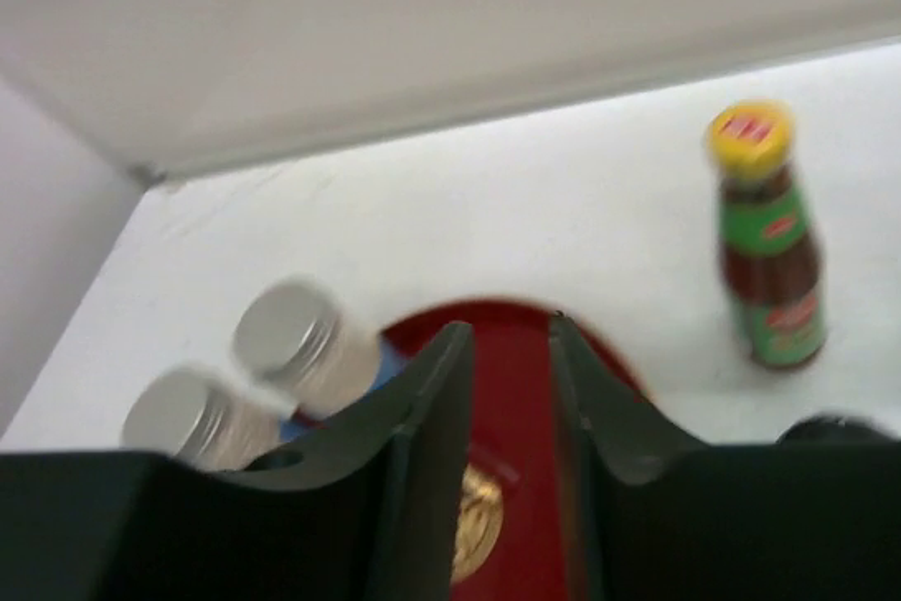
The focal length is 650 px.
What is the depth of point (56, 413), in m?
0.625
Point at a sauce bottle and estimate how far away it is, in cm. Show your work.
Pixel: (771, 260)
Edge pixels: (721, 239), (810, 230)
Apparent size = √((810 - 721)² + (239 - 230)²) = 89 px
True size ≈ 3.9 cm
Distance = focal length × true size / apparent size = 650 × 3.9 / 89 = 28.5 cm
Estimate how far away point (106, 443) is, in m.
0.575
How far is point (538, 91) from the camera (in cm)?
62.5
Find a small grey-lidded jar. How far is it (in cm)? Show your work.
Pixel: (294, 342)
Edge pixels: (281, 391), (342, 315)
Apparent size = √((342 - 281)² + (391 - 315)²) = 97 px
True size ≈ 5.1 cm
Distance = focal length × true size / apparent size = 650 × 5.1 / 97 = 34.2 cm
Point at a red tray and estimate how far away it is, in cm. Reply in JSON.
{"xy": [507, 591], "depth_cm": 37.4}
